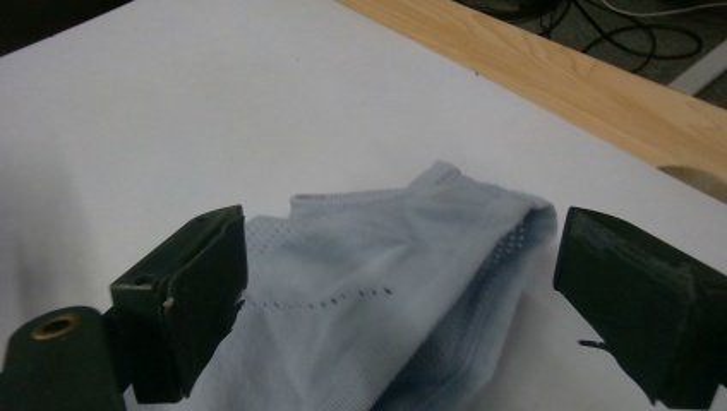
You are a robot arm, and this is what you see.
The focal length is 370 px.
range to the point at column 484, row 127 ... 9.8 inches
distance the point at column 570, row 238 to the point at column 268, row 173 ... 7.9 inches
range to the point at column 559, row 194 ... 8.3 inches
